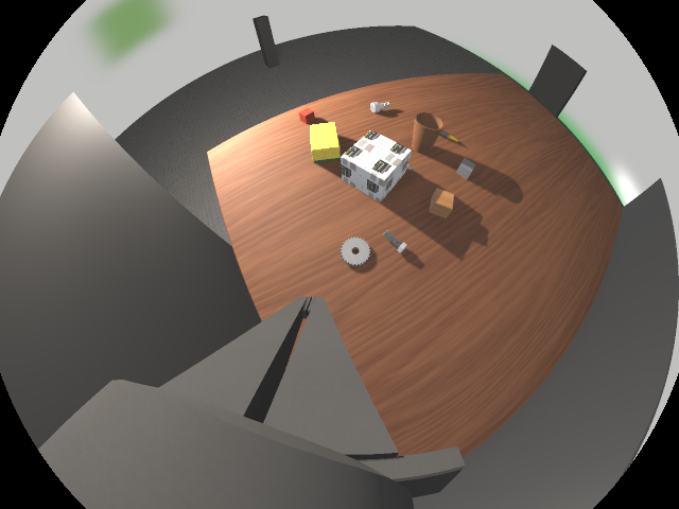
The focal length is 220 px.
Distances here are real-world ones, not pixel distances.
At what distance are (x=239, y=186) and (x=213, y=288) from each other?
341 millimetres

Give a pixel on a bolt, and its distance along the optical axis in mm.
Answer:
(396,242), 382 mm

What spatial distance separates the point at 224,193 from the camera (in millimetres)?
455

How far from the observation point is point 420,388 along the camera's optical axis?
309 mm

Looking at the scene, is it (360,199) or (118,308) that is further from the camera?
(360,199)

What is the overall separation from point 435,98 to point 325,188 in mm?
516

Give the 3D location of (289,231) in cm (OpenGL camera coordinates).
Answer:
(-9.5, 4.3, -41.3)

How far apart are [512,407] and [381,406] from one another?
28.1cm

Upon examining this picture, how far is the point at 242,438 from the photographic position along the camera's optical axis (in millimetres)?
15

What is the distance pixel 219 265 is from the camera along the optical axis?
0.74 m

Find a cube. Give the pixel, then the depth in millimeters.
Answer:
(466,169), 416 millimeters

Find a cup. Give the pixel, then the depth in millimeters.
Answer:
(423, 134), 403 millimeters

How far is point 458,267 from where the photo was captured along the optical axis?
1.227 ft

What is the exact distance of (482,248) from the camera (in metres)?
0.38

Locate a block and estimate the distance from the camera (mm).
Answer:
(441, 203), 377 mm

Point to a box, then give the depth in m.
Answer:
[375, 164], 0.369 m

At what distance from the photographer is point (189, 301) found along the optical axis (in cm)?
44.5

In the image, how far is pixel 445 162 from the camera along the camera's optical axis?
0.46 metres

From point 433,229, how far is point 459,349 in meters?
0.23

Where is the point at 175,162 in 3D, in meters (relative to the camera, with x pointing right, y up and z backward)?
(-1.724, 0.965, -1.772)

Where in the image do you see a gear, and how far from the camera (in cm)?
(352, 257), 38.2 cm

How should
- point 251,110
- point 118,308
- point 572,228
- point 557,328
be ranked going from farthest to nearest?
point 251,110 → point 572,228 → point 557,328 → point 118,308

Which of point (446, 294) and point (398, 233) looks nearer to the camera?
point (446, 294)
